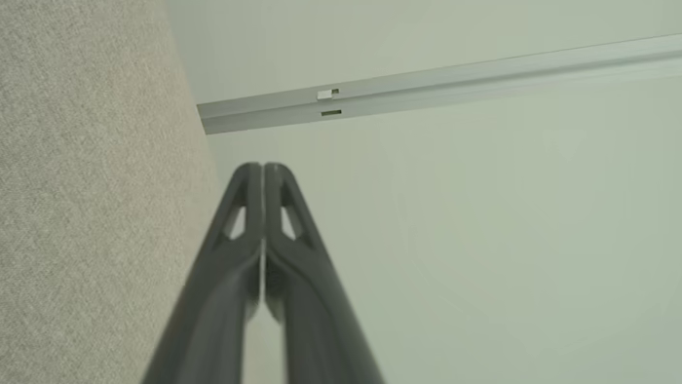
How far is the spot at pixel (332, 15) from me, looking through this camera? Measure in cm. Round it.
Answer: 71 cm from the camera.
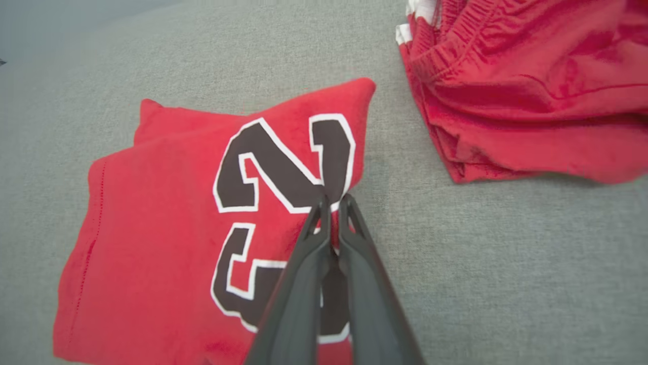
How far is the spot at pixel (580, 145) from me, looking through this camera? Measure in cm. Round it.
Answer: 13 cm from the camera.
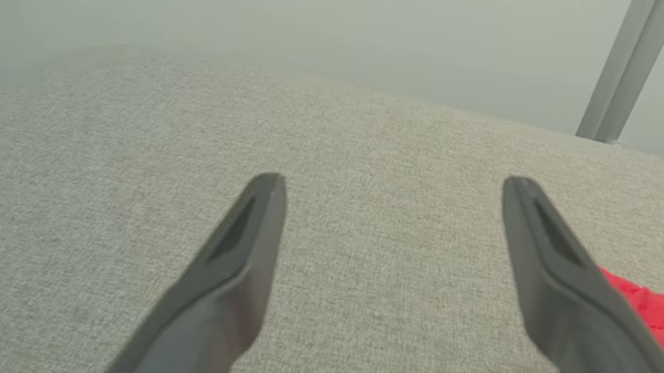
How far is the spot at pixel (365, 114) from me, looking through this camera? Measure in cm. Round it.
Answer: 45 cm from the camera.
